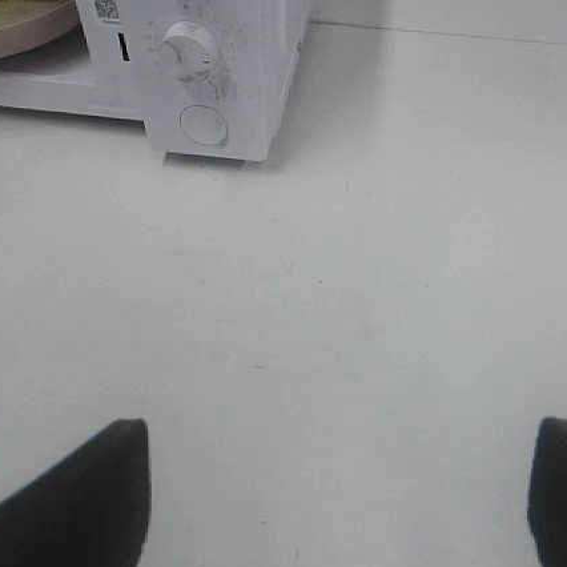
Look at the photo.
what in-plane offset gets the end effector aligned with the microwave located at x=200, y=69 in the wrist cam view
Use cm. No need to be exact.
9 centimeters left and 5 centimeters up, then it's aligned.
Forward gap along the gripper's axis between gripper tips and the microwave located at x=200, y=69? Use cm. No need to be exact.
It's 37 centimeters.
